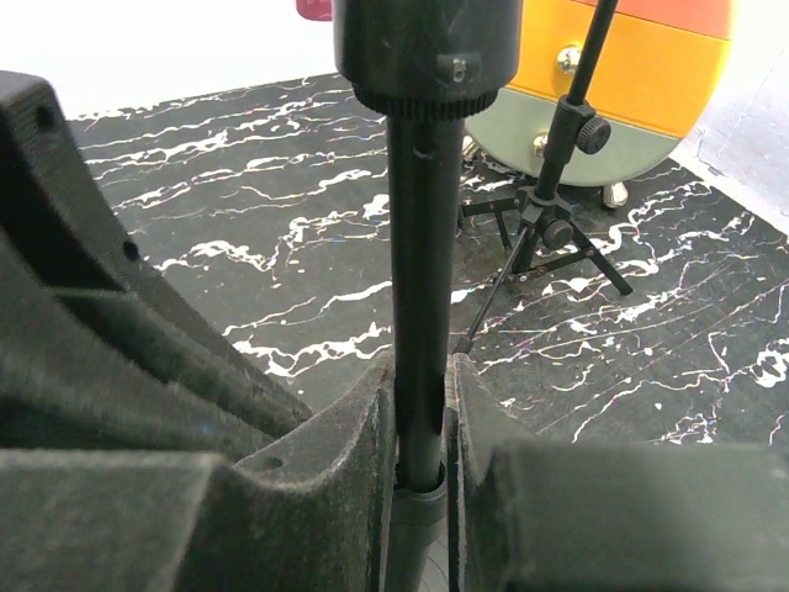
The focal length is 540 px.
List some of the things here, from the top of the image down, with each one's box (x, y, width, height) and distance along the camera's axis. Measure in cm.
black tripod stand: [455, 0, 177, 354], 36.8 cm
orange and green drum: [465, 0, 269, 207], 41.1 cm

